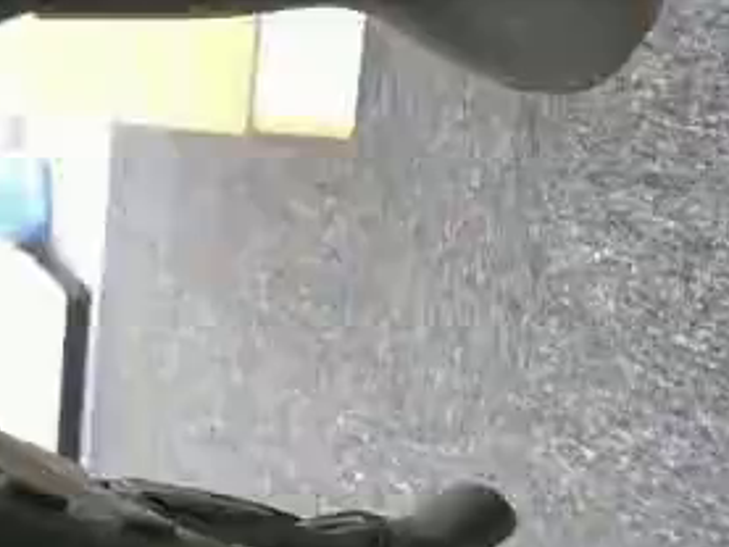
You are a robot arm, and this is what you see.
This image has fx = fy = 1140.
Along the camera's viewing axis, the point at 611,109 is 917 millimeters out.
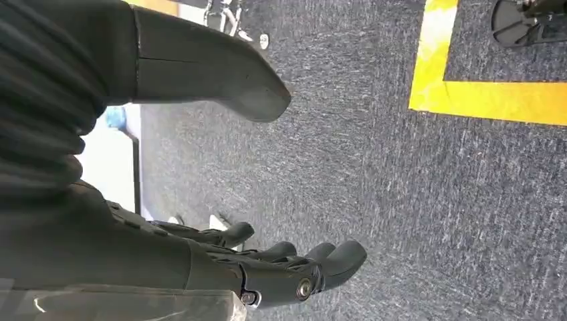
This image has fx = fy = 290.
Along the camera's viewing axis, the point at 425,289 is 607 millimeters out.
